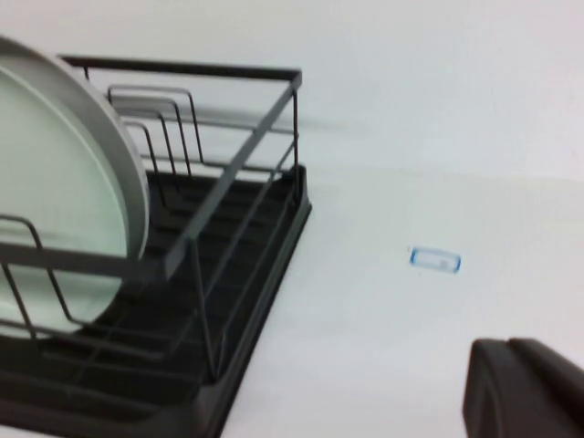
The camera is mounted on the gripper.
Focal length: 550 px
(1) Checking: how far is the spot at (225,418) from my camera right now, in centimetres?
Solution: ~32.0 centimetres
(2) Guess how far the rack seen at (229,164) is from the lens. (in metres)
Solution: ~0.305 metres
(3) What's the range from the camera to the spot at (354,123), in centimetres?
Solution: ~55.8 centimetres
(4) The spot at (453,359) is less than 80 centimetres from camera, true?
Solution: yes
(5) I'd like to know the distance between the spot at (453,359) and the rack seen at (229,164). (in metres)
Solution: ~0.195 metres
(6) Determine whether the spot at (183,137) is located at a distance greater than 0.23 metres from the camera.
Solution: yes
